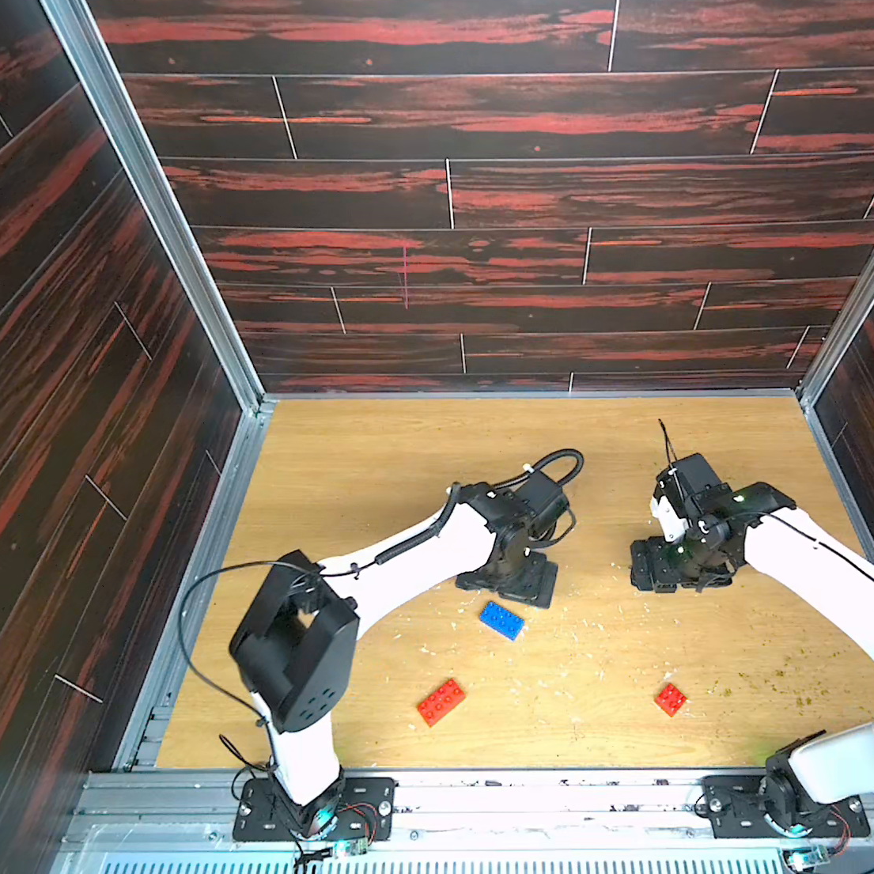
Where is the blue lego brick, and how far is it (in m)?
(494, 617), 0.903 m
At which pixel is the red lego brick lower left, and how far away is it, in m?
(444, 700), 0.829 m
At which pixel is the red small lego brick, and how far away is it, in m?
(671, 700), 0.825 m
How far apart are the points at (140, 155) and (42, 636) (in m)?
0.672
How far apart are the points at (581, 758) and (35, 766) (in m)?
0.673
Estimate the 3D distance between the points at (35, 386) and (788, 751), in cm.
97.5
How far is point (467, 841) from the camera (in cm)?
73.4
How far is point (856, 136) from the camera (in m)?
0.852
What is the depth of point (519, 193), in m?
0.901
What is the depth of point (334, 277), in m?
1.012
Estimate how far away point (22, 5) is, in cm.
70.0
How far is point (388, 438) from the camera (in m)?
1.169
